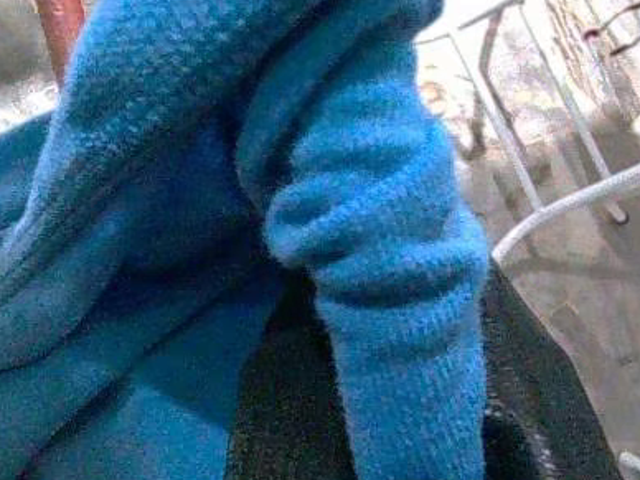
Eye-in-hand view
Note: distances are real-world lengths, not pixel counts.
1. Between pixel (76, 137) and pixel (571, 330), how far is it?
approx. 117.9 centimeters
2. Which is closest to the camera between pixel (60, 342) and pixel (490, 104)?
pixel (60, 342)
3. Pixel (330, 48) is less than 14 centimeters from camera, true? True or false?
true
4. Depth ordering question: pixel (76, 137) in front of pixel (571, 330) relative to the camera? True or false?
true
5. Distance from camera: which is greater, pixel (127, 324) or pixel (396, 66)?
pixel (127, 324)
